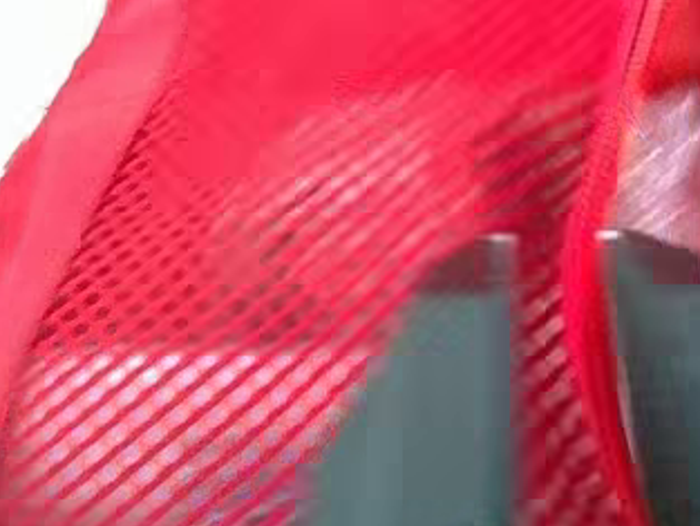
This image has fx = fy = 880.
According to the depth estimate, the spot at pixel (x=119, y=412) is 12.0 centimetres from the camera.
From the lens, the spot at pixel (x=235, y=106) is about 14.3 centimetres away.
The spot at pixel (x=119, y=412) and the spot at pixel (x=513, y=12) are 8.2 centimetres apart.
